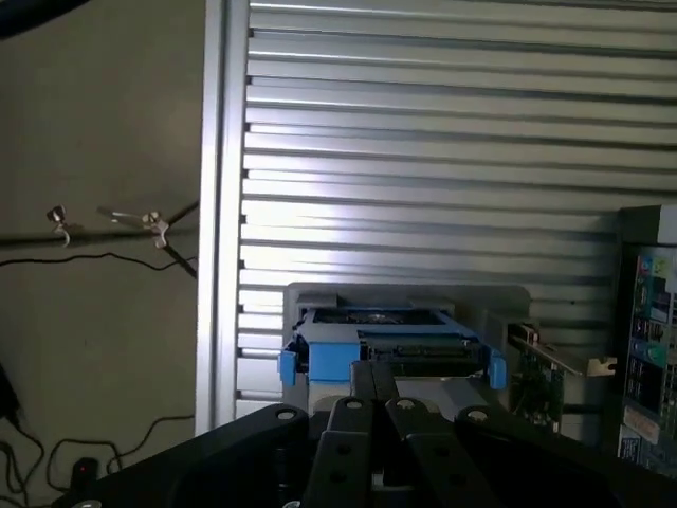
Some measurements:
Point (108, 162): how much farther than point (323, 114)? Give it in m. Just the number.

0.90

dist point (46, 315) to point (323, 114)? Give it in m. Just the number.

1.33

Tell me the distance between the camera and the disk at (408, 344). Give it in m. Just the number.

0.22

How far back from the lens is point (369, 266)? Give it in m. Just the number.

0.37

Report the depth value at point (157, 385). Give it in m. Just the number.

1.27

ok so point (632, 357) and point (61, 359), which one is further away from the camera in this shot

point (61, 359)

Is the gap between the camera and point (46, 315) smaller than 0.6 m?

no

